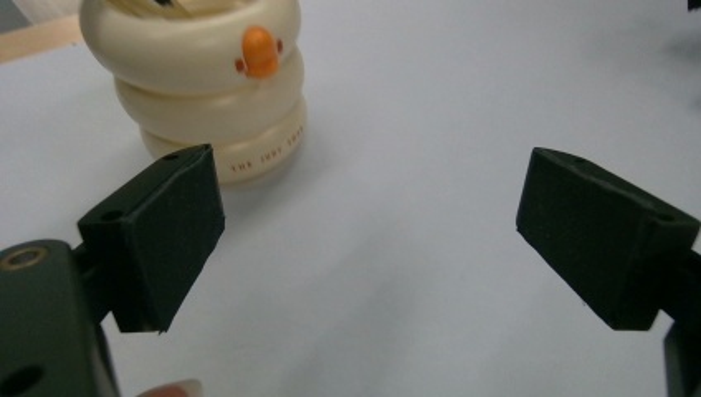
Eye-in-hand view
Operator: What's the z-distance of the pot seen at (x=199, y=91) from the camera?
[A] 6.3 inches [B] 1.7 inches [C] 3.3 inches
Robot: A
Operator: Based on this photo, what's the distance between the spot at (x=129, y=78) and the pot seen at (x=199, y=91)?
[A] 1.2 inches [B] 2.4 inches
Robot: A
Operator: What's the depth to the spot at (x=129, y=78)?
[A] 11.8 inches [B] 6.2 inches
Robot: B
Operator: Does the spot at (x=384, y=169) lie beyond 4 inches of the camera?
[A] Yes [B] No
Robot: A
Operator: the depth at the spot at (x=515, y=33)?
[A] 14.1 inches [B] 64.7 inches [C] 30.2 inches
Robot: A
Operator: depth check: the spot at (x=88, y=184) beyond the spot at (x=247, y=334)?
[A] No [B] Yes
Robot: B
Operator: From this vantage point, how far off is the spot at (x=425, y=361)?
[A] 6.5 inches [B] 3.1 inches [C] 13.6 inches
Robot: A
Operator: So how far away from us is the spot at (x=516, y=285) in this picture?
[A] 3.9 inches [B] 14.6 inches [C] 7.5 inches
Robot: C
